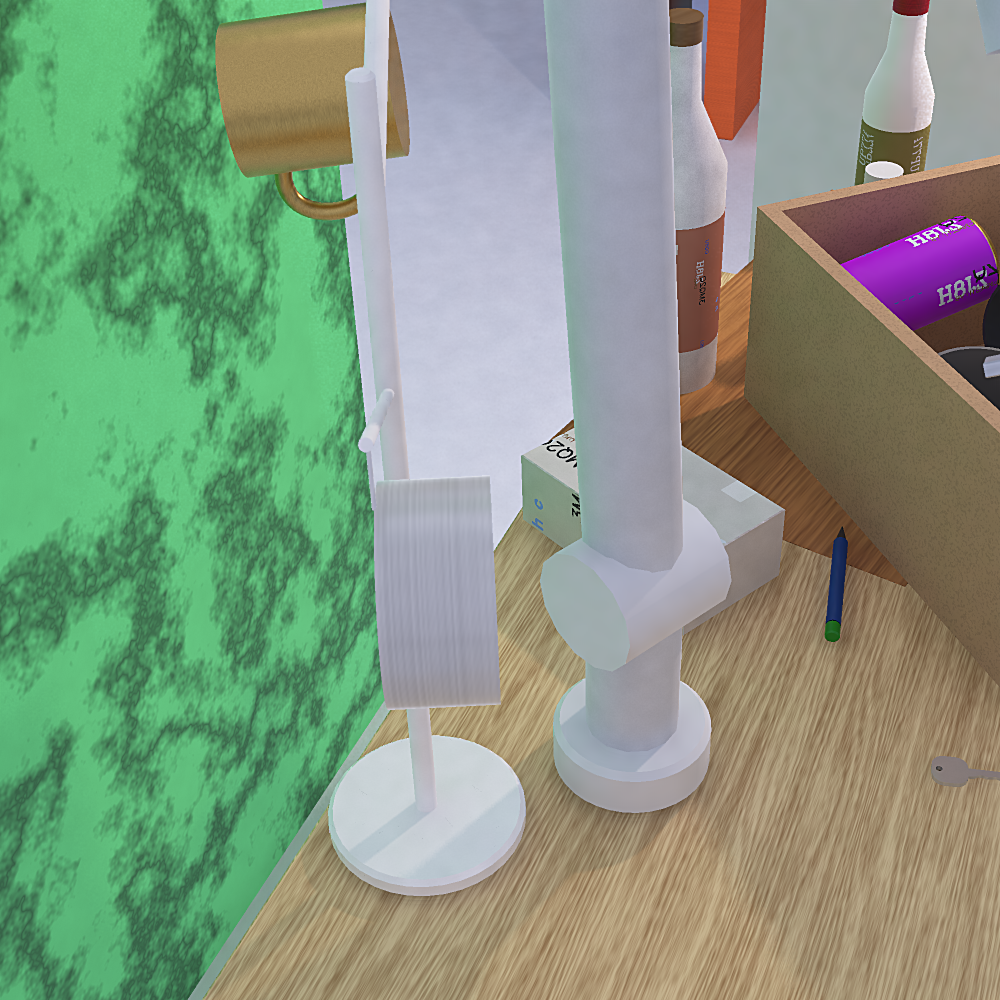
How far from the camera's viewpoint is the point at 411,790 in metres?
0.965

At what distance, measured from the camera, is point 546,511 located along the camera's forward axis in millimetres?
1155

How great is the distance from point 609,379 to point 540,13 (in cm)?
312.1

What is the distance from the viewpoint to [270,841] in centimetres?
176.9

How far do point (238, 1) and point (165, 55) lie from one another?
0.373 ft

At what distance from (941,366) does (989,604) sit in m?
0.154

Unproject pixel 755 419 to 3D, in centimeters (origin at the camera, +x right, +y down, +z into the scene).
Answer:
(20.2, -6.4, 127.7)

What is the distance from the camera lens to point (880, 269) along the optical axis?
116.5 cm

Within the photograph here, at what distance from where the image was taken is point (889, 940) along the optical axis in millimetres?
886

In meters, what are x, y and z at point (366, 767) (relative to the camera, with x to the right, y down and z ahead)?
(-0.081, 0.163, 0.981)

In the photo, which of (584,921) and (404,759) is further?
(404,759)

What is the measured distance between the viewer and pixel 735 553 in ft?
3.531

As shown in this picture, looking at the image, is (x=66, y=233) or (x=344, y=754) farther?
(x=344, y=754)

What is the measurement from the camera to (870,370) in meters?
1.096

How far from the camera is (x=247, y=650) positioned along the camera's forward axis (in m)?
1.617

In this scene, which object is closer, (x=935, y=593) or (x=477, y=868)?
(x=477, y=868)

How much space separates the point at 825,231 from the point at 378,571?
68.3cm
